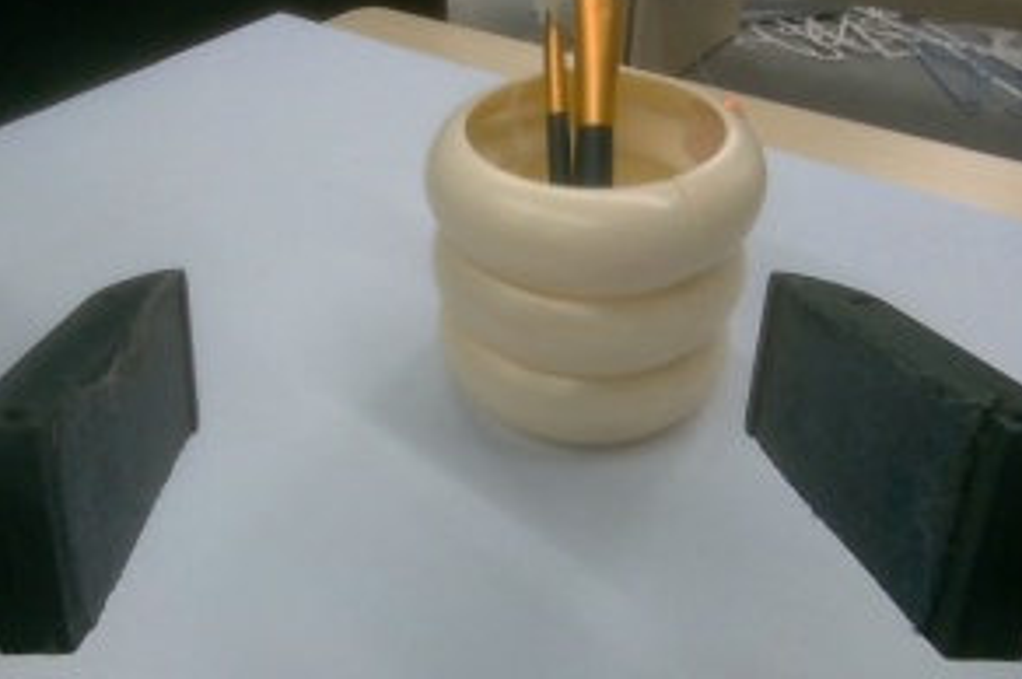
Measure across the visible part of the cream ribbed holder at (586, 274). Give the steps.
True span: about 9.3 cm
Edge pixels: (434, 270), (741, 248)
Span in the image = sqrt((741 - 434)^2 + (270 - 248)^2) = 308 px
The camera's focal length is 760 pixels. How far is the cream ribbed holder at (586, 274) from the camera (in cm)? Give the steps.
Distance from the camera = focal length * true span / span in the image = 760 * 9.3 / 308 = 22.9 cm
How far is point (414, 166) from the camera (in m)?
0.417
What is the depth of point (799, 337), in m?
0.089
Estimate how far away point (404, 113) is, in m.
0.468
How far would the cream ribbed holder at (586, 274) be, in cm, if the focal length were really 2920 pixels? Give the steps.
Distance from the camera = focal length * true span / span in the image = 2920 * 9.3 / 308 = 88.2 cm
